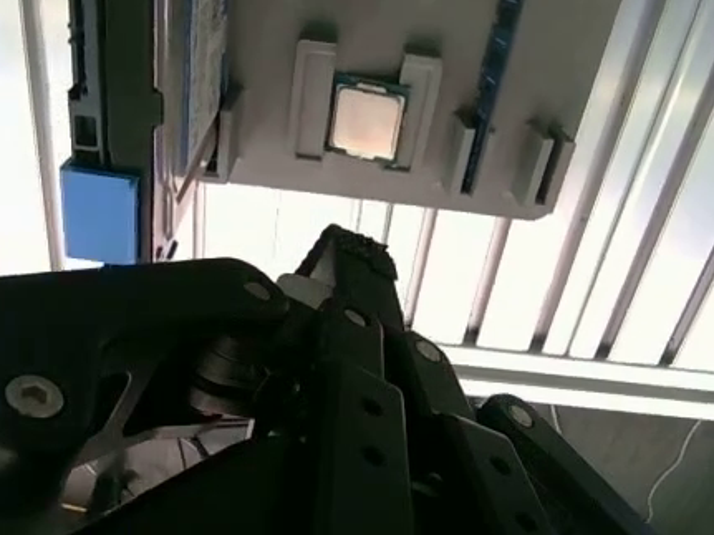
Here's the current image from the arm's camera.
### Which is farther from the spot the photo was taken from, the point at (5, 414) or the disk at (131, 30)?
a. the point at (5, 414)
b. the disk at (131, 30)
b

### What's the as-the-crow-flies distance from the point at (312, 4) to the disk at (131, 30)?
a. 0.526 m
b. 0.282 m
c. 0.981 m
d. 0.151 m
d

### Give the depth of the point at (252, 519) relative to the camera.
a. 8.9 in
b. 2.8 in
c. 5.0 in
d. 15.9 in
b

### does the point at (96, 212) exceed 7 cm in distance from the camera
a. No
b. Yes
b

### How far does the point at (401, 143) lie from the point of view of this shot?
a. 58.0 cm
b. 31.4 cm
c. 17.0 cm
b

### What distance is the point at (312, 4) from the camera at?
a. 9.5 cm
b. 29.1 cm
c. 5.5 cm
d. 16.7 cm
b

